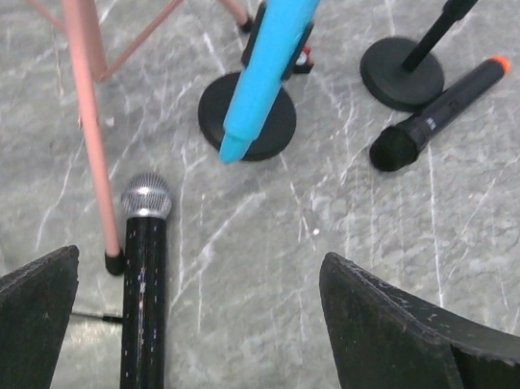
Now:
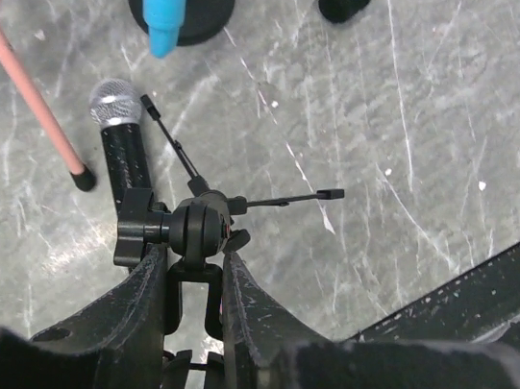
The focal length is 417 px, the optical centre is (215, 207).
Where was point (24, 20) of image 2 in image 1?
[102, 106]
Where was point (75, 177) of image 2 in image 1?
[108, 258]
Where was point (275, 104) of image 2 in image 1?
[316, 232]
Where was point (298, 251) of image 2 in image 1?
[319, 388]
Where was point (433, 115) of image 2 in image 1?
[467, 275]
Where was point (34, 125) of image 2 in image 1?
[80, 199]
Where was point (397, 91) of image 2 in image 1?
[433, 245]
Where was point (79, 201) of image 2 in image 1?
[103, 284]
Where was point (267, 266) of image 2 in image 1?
out of view
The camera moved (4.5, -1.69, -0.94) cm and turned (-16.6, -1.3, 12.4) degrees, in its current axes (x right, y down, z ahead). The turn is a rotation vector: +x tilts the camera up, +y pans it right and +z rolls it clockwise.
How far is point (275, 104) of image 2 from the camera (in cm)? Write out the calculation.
Same point in image 1: (316, 232)
Lens distortion: small
Without the rotation = (316, 232) rotated by (16.6, 1.3, -12.4) degrees = (319, 86)
Parallax in x = 319 − 275 = 44 px
Pixels from centre = 319 − 215 = 104 px
Depth = (focal length × move right − pixels from centre × move ahead) / parallax = (417 × 4.5 − 104 × (-0.94)) / 44 = (1876.5 − (-97.76)) / 44 = 1974.26 / 44 = 44.9 cm
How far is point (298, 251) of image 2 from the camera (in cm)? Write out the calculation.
Same point in image 1: (319, 388)
Lens distortion: small
Without the rotation = (319, 388) rotated by (16.6, 1.3, -12.4) degrees = (343, 234)
Parallax in x = 343 − 298 = 45 px
Pixels from centre = 343 − 215 = 128 px
Depth = (focal length × move right − pixels from centre × move ahead) / parallax = (417 × 4.5 − 128 × (-0.94)) / 45 = (1876.5 − (-120.32)) / 45 = 1996.82 / 45 = 44.4 cm
